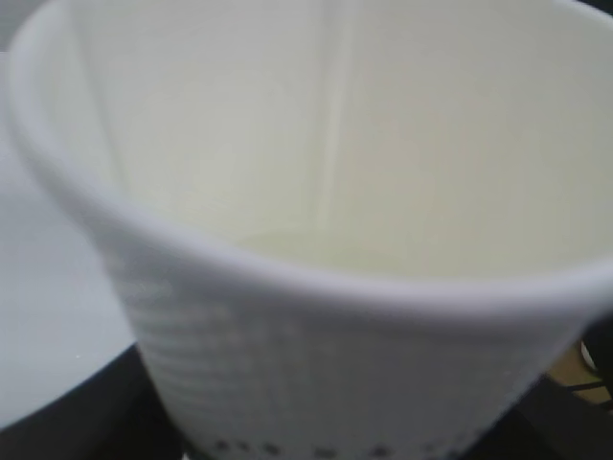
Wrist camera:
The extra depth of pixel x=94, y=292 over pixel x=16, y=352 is 1.2 in.
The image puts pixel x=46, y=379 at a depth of 7.7 in.
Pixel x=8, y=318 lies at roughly 8.5 in from the camera.
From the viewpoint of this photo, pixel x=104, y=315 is 8.9 in away.
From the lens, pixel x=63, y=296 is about 9.1 in away.
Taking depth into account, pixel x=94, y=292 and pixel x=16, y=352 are 1.7 in apart.
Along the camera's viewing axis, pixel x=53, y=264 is 9.7 in out.
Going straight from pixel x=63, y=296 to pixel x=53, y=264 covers 1.0 in.
